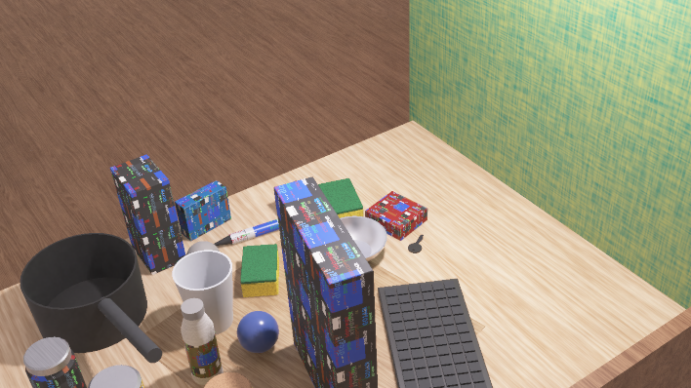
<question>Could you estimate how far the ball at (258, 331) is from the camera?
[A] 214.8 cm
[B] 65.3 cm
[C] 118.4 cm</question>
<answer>C</answer>
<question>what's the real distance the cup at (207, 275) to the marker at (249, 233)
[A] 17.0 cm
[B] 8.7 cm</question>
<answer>A</answer>
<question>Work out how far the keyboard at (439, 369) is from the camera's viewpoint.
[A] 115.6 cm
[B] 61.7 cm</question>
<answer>A</answer>
